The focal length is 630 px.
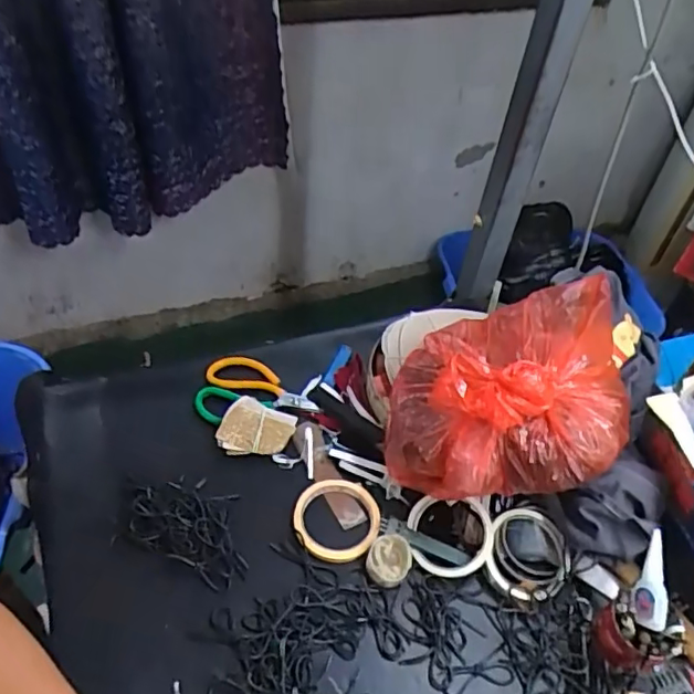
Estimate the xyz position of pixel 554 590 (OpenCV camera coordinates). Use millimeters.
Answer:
(212, 249, 645)

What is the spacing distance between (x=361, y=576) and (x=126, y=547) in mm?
251

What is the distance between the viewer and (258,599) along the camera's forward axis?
636mm

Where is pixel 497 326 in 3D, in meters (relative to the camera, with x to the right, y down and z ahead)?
(0.177, -0.024, 0.741)

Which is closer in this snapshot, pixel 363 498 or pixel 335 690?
pixel 335 690

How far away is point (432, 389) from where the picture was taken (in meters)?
0.653

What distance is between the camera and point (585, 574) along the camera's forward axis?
2.241ft

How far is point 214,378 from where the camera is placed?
0.823 m

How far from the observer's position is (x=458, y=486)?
24.79 inches

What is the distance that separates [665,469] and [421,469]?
0.247 m

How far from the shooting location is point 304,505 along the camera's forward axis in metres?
0.706

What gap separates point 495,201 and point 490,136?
3.280 ft

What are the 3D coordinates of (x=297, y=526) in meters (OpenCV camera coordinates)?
(-0.054, 0.196, 0.687)

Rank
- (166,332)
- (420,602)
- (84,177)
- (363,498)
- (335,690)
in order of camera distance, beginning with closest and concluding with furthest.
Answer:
(335,690), (420,602), (363,498), (84,177), (166,332)

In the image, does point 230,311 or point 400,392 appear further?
point 230,311

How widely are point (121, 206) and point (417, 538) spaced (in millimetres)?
1070

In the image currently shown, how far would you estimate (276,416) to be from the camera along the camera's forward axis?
0.770 metres

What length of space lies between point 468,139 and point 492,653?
1491 mm

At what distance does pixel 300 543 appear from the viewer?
2.227ft

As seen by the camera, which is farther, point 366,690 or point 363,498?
point 363,498

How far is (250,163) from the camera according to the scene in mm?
1683

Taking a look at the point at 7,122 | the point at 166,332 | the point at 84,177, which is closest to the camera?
the point at 7,122

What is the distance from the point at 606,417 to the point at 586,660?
23.2 cm
